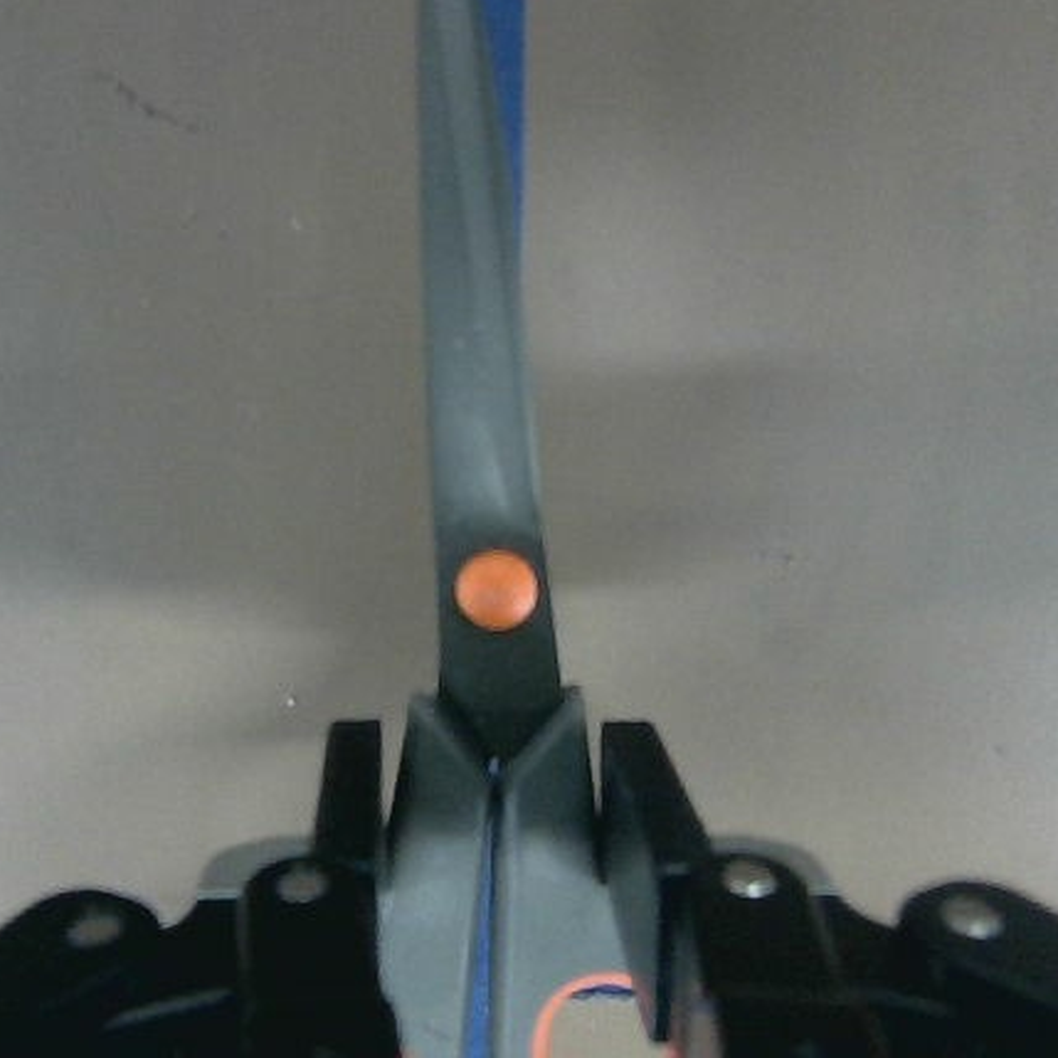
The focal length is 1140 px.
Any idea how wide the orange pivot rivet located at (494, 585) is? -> around 1.0 centimetres
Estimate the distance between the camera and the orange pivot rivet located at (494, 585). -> around 14.1 centimetres
